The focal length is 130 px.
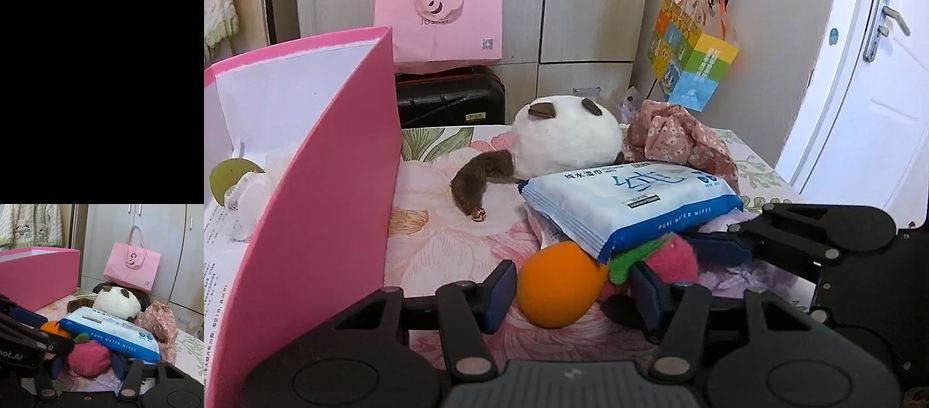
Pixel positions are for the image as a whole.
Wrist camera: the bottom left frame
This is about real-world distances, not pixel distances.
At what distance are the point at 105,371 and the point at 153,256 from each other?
2.536 ft

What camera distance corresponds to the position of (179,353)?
0.651ft

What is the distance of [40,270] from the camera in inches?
8.69

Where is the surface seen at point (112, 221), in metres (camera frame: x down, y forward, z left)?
(-0.601, 0.826, -0.087)

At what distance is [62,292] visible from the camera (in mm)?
300

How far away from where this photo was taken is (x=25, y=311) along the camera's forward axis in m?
0.144

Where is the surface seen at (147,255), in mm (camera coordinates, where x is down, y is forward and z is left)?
(-314, 761, -280)

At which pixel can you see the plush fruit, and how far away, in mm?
(89, 360), 114 mm

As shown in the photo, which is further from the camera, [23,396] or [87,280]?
[87,280]

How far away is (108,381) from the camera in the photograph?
5.40 inches

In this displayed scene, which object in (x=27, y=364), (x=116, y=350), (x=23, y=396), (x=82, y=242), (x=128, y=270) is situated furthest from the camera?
(x=82, y=242)

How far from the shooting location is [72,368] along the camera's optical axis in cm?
13.1

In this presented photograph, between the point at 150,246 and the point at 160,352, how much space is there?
0.843 meters

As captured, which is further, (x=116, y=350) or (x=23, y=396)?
(x=116, y=350)

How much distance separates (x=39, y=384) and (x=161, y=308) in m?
0.166

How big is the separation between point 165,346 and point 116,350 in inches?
2.38

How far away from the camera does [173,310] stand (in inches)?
35.39

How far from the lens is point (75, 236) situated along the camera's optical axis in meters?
1.082
